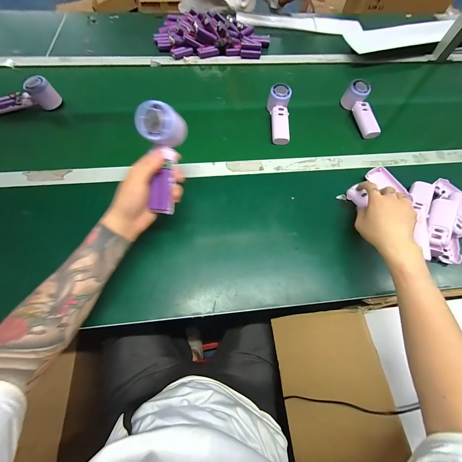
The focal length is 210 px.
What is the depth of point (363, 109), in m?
0.55
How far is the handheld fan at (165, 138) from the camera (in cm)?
34.5
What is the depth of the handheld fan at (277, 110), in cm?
56.6
